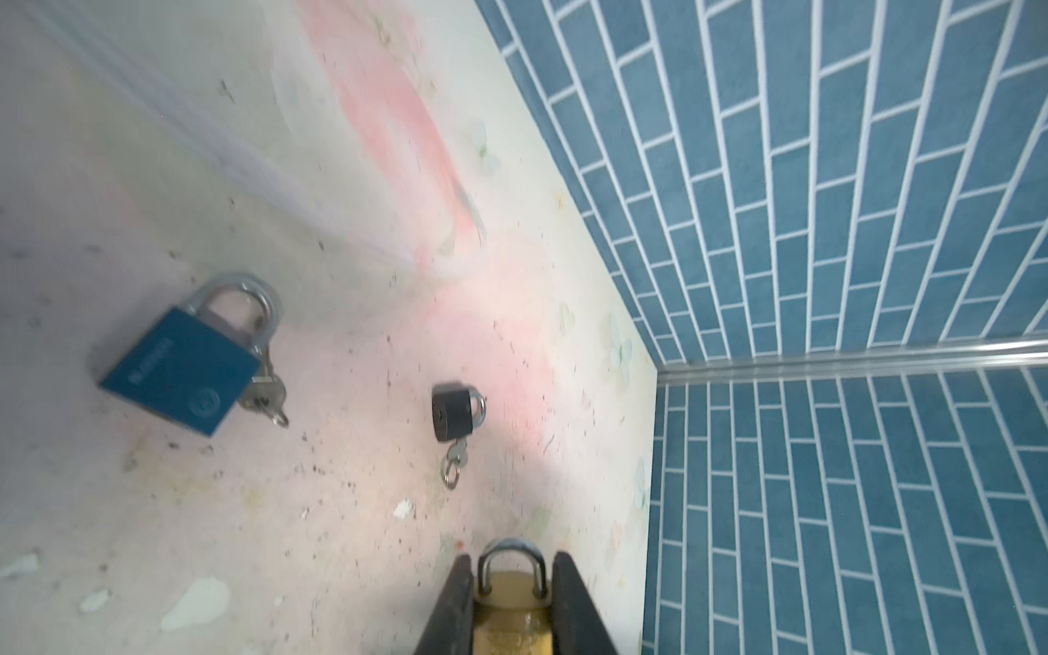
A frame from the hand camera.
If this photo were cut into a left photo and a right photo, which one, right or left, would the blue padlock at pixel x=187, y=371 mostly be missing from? right
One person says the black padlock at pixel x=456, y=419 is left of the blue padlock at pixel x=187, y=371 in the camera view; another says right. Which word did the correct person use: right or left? right
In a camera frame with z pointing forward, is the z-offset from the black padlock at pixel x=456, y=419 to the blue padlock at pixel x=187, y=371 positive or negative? negative
